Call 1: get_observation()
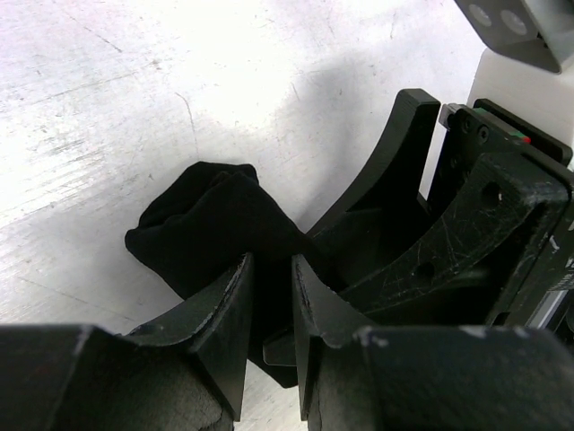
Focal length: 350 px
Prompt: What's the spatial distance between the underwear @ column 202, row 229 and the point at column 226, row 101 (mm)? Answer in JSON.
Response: {"estimate_mm": 79}

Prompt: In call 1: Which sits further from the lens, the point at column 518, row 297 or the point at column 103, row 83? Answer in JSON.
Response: {"estimate": "point at column 103, row 83"}

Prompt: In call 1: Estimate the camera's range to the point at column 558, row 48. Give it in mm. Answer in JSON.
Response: {"estimate_mm": 99}

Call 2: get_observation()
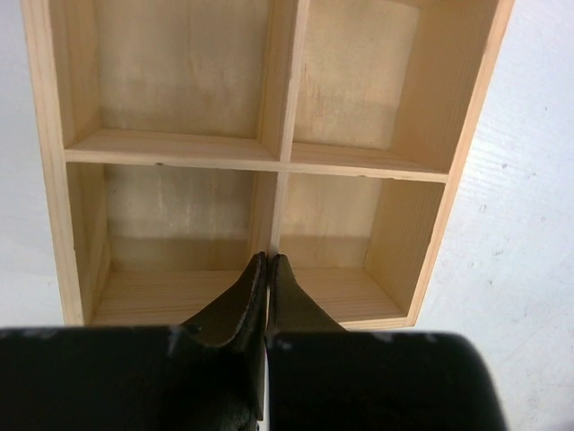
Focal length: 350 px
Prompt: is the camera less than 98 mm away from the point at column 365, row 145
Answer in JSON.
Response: {"estimate": false}

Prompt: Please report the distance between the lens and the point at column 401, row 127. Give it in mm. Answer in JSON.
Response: {"estimate_mm": 177}

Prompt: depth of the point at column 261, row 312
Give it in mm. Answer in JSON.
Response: {"estimate_mm": 85}

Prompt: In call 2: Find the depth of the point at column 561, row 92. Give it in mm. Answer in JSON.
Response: {"estimate_mm": 210}

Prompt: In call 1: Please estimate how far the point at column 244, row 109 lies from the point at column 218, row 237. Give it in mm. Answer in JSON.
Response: {"estimate_mm": 81}

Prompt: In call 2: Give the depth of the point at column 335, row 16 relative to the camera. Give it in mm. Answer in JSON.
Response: {"estimate_mm": 155}

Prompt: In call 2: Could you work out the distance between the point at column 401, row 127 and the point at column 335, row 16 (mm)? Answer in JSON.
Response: {"estimate_mm": 61}

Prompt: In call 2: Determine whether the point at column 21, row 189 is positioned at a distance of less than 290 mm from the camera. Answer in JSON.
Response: {"estimate": true}

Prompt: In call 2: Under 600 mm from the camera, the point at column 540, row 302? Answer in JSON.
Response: {"estimate": true}

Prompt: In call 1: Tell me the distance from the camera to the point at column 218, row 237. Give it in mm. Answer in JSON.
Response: {"estimate_mm": 147}

